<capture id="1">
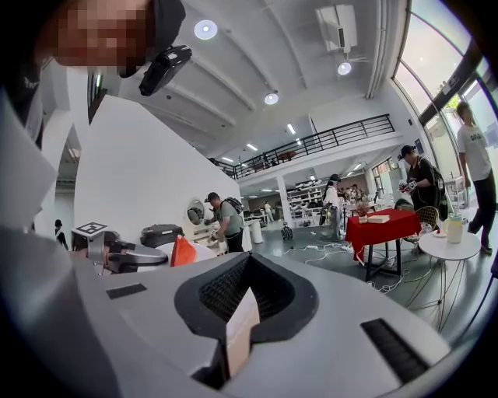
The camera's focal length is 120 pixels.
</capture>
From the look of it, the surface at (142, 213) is 5 ft from the camera.
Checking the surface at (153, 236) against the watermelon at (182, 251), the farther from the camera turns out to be the surface at (153, 236).
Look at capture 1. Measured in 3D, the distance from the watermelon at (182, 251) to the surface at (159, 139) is 9 ft.
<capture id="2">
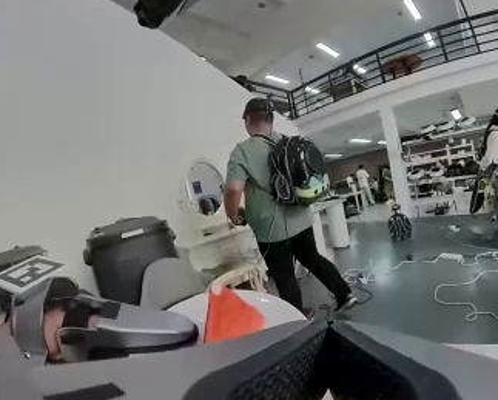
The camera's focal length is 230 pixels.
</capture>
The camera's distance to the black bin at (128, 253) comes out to 5 ft.
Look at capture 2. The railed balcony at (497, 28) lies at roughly 6 ft from the camera.
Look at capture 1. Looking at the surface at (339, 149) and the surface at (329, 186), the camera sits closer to the surface at (329, 186).
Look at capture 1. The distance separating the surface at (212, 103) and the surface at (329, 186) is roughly 20 ft.
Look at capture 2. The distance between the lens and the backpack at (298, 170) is 4 ft.
